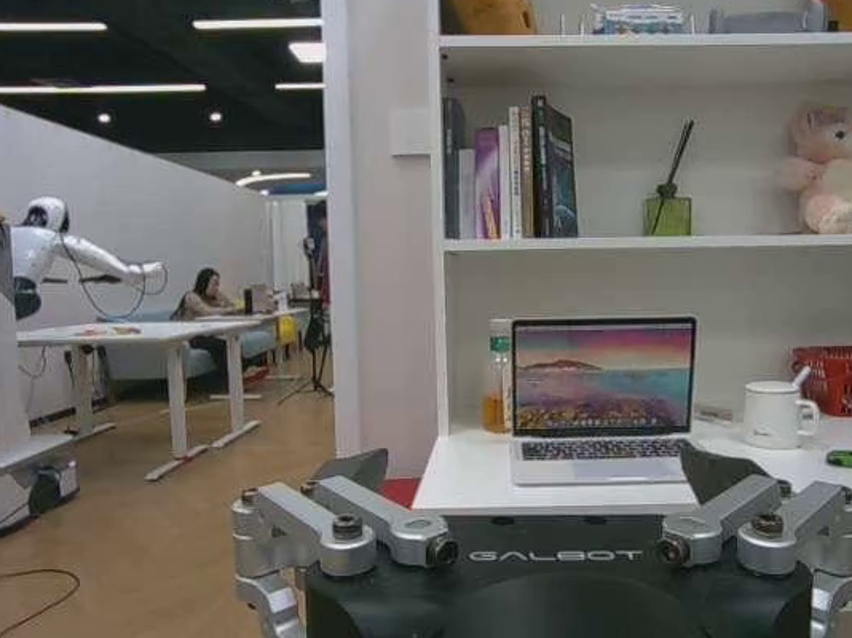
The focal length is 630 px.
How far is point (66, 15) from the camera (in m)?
6.14
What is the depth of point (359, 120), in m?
1.32
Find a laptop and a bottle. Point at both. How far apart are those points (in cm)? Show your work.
Laptop: pixel (602, 386), depth ≈ 103.1 cm
Bottle: pixel (498, 362), depth ≈ 111.5 cm
Difference in the image plane ≈ 17.4 cm
Depth difference = 111.5 - 103.1 = 8.4 cm
Straight-line distance = √(difference in the image plane² + depth difference²) = √(17.4² + 8.4²) = 19.3 cm
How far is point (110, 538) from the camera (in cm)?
253.8
